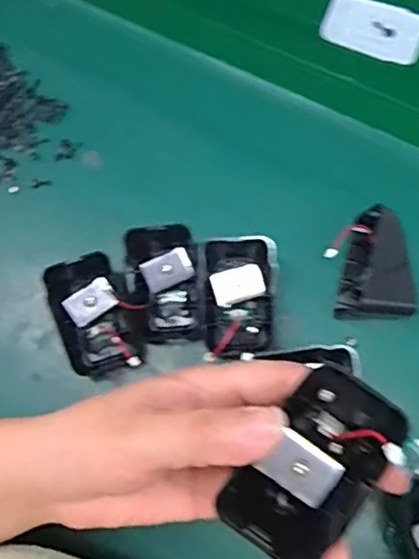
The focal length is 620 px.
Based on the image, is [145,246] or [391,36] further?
[391,36]

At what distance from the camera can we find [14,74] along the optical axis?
44.8cm

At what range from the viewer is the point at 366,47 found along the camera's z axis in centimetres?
44.9

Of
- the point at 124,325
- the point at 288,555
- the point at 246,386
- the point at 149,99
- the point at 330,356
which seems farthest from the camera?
the point at 149,99

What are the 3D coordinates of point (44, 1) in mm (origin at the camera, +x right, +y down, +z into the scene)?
(-125, -210, 457)

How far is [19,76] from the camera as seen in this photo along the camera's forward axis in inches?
17.63

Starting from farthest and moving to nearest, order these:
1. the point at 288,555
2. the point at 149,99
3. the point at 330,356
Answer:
the point at 149,99 > the point at 330,356 > the point at 288,555

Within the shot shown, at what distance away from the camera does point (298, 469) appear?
234 mm

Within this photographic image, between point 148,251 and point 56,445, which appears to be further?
point 148,251

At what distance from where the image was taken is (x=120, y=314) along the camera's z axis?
39.0cm

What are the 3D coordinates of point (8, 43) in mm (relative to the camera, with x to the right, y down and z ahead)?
(-150, -176, 453)

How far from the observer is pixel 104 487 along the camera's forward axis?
239 mm

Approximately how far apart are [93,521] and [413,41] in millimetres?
381

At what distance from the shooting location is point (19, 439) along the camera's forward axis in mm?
267

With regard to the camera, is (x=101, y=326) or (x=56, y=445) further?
(x=101, y=326)

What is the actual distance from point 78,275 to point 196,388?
15.5 centimetres

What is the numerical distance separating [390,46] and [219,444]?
0.35 meters

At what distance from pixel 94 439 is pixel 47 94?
0.962 feet

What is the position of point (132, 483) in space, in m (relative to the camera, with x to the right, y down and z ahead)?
(-0.029, 0.076, 0.235)

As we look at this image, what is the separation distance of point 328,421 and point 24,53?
0.36 meters

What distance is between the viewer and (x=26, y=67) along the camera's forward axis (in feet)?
1.48

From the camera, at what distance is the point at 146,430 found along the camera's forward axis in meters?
0.23

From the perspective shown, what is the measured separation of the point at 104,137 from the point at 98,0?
125.9 cm
